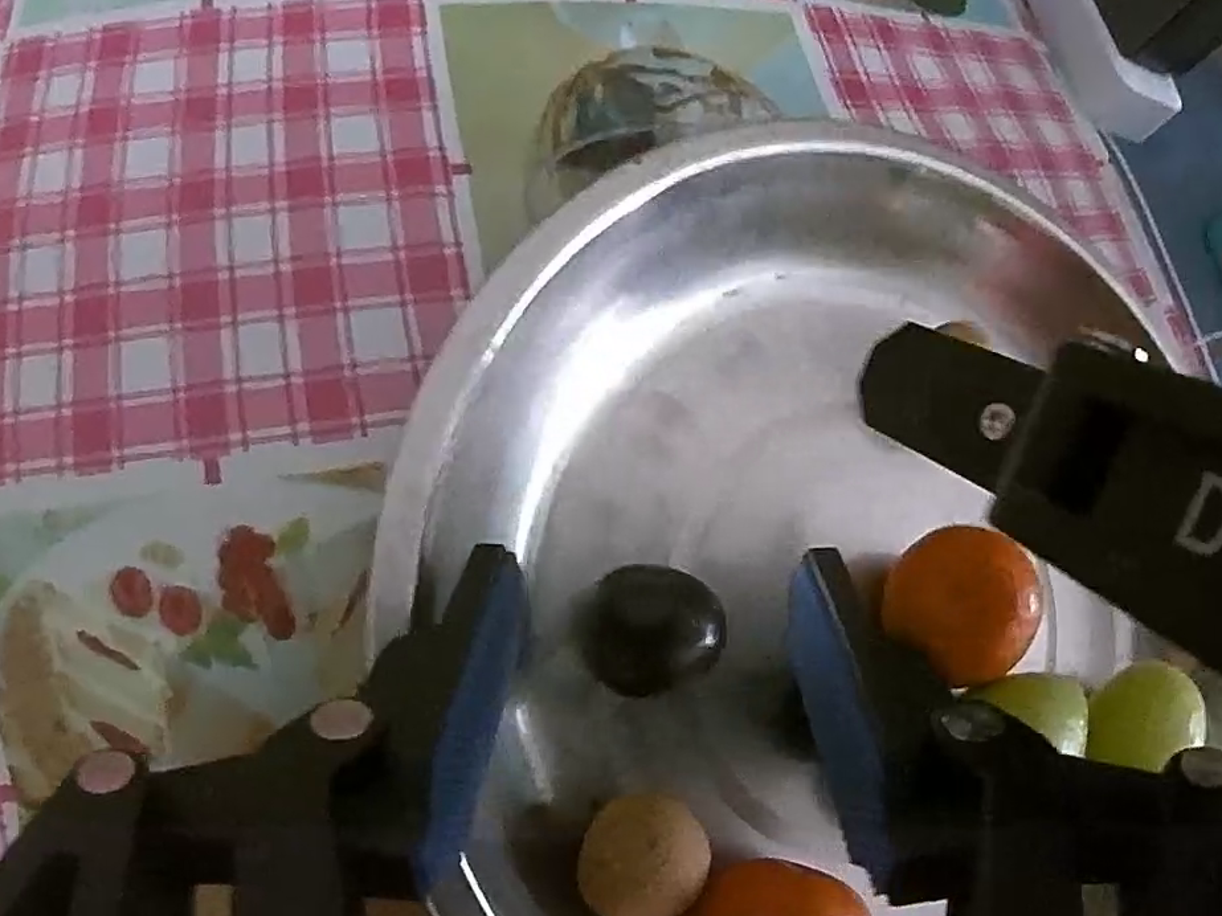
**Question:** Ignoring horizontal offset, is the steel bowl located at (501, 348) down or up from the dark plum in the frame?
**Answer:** Up.

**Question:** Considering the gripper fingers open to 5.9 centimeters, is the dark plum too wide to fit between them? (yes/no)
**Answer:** No.

